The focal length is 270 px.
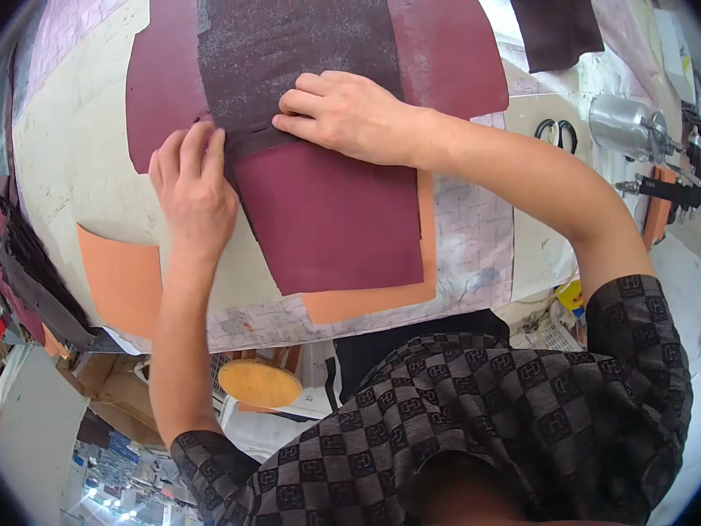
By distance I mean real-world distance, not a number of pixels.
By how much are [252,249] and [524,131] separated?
43.4 cm

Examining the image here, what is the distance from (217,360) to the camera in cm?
149.7

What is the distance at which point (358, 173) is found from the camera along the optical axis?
314 millimetres

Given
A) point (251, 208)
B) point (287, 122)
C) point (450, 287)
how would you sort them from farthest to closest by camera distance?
point (450, 287) > point (251, 208) > point (287, 122)

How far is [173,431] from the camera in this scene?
8.82 inches

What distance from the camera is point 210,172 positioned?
23.3cm

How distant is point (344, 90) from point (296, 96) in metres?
0.046

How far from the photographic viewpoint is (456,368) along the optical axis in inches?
10.09

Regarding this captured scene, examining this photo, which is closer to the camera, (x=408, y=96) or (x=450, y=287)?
(x=408, y=96)

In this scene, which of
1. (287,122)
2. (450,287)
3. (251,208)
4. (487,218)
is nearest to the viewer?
(287,122)

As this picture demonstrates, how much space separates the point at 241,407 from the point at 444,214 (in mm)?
1217

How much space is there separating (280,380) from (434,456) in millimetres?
720

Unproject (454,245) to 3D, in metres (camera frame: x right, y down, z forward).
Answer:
(0.160, -0.027, 0.393)

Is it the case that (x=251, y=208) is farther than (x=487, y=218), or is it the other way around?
(x=487, y=218)

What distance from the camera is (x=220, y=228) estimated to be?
0.849 ft

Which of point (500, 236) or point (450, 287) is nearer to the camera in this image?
point (500, 236)

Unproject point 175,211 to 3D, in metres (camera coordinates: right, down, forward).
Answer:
(-0.175, -0.051, 0.224)

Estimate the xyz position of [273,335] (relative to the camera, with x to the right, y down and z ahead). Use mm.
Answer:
(-139, 130, 457)

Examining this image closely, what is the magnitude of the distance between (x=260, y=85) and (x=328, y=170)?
0.134 meters

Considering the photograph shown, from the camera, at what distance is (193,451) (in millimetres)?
203

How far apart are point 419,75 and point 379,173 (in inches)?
5.43

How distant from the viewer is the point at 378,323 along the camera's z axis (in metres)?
0.459

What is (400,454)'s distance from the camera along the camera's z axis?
6.98 inches
